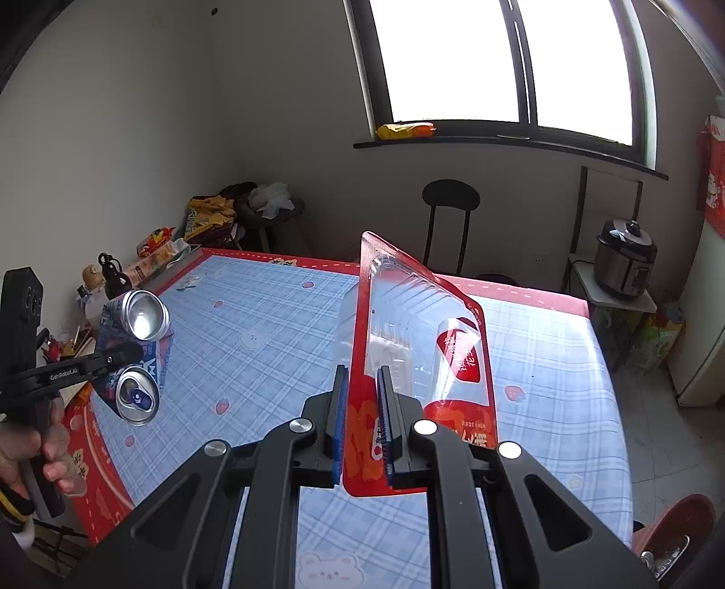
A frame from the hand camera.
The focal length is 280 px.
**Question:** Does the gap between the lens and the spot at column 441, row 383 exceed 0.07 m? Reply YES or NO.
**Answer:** YES

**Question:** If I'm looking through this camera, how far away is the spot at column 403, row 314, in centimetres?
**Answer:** 15.6 cm

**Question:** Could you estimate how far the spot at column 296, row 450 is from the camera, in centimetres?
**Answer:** 7.2 cm

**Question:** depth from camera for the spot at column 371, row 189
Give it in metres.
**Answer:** 1.273 m

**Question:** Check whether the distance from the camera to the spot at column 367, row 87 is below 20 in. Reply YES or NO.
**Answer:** NO

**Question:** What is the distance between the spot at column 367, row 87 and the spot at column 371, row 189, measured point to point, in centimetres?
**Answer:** 52.4 cm

